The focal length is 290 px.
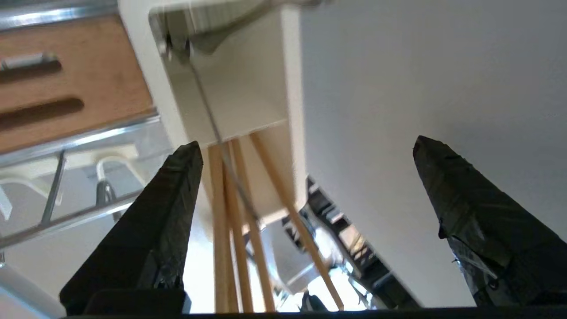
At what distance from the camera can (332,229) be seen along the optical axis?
89.5 cm

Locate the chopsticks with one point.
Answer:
(234, 221)

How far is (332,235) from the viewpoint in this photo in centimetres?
89.9

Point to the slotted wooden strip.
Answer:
(66, 102)
